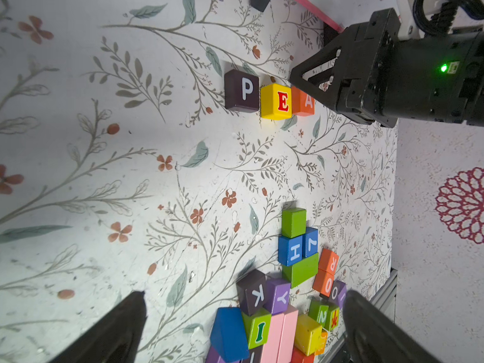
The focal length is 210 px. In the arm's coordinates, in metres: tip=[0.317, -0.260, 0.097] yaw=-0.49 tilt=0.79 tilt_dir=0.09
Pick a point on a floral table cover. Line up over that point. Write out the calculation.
Floral table cover: pixel (131, 187)
Spot straight below the gripper: (175, 243)
Error right in the picture ≈ -0.030 m
Error up in the picture ≈ 0.045 m
Picture right, in the arm's axes = (cos(yaw), sin(yaw)) = (cos(-0.49), sin(-0.49)) = (0.882, -0.471)
Picture up, in the arm's axes = (-sin(yaw), cos(yaw)) = (0.471, 0.882)
Move = error right * picture right + error up * picture up = -0.030 * (0.882, -0.471) + 0.045 * (0.471, 0.882) = (-0.005, 0.054) m
New position = tip + move = (0.317, -0.260) + (-0.005, 0.054) = (0.312, -0.206) m
Distance to move = sqrt((-0.005)^2 + 0.054^2) = 0.054 m
Lined up before moving (within 0.02 m)? 0.054 >= 0.02, so no
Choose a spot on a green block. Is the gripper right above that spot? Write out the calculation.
Green block: pixel (302, 271)
Spot straight below the gripper: (175, 243)
Error right in the picture ≈ 0.155 m
Error up in the picture ≈ -0.067 m
Picture right, in the arm's axes = (cos(yaw), sin(yaw)) = (cos(-0.49), sin(-0.49)) = (0.882, -0.471)
Picture up, in the arm's axes = (-sin(yaw), cos(yaw)) = (0.471, 0.882)
Move = error right * picture right + error up * picture up = 0.155 * (0.882, -0.471) + (-0.067) * (0.471, 0.882) = (0.105, -0.132) m
New position = tip + move = (0.317, -0.260) + (0.105, -0.132) = (0.422, -0.392) m
Distance to move = sqrt(0.105^2 + (-0.132)^2) = 0.169 m
Lined up (within 0.02 m)? 0.169 >= 0.02, so no
